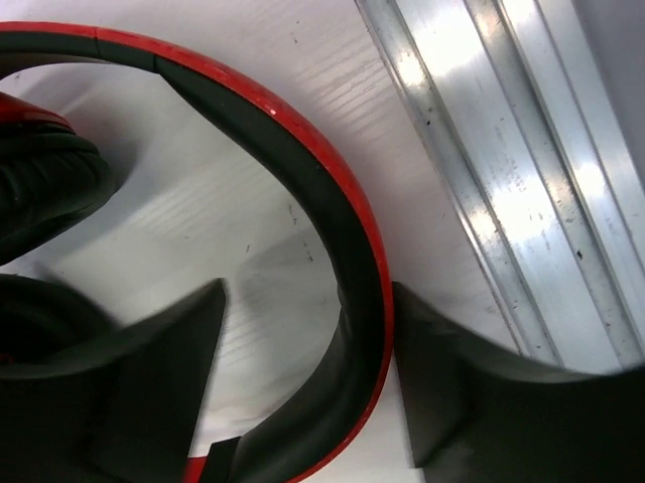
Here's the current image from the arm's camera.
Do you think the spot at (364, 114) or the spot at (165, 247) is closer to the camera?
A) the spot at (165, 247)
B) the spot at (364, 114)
B
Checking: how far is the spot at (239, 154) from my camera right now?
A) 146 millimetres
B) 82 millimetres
A
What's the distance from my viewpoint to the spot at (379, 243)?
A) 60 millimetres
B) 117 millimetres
B
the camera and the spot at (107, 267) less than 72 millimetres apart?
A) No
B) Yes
A
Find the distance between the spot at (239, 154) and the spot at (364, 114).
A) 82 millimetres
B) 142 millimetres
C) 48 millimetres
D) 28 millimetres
C
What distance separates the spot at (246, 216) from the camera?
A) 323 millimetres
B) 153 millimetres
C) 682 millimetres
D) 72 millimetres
B
